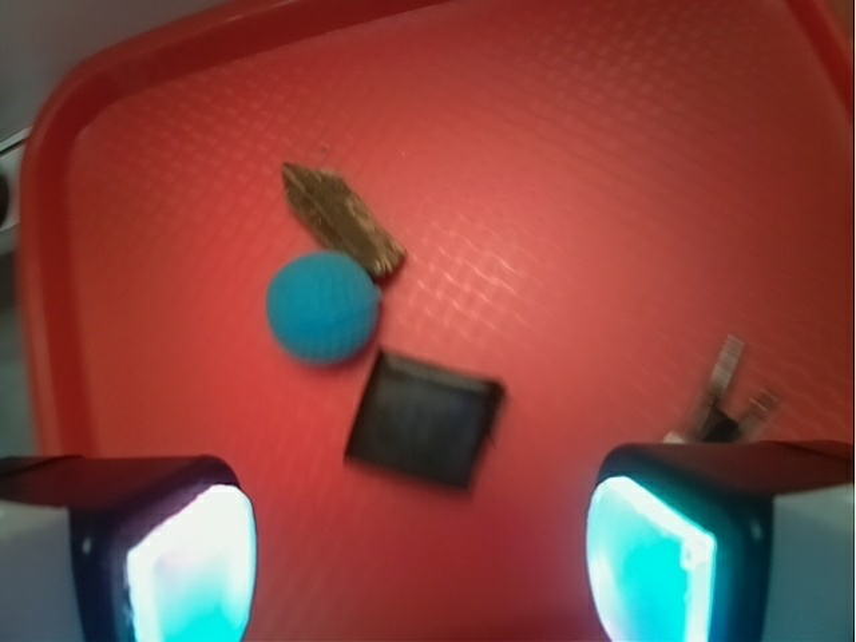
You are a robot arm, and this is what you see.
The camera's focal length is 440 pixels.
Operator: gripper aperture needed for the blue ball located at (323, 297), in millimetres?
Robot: 40 millimetres
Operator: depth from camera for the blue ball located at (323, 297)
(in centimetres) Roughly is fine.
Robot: 16 centimetres
